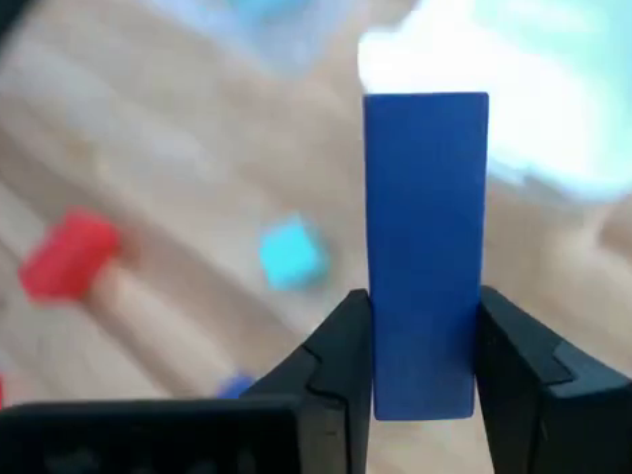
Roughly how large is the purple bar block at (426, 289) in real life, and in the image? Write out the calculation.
Actual span ≈ 7.3 cm
Edge pixels: (426, 93), (426, 419)
Span in pixels = 419 - 93 = 326 px
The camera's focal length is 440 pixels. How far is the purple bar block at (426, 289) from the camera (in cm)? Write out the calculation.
Depth = focal length * actual span / span in pixels = 440 * 7.3 / 326 = 9.9 cm
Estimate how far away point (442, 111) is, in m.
0.085
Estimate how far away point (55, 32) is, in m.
0.386
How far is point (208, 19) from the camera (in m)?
0.345
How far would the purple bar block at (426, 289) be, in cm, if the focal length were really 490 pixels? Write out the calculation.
Depth = focal length * actual span / span in pixels = 490 * 7.3 / 326 = 11.0 cm
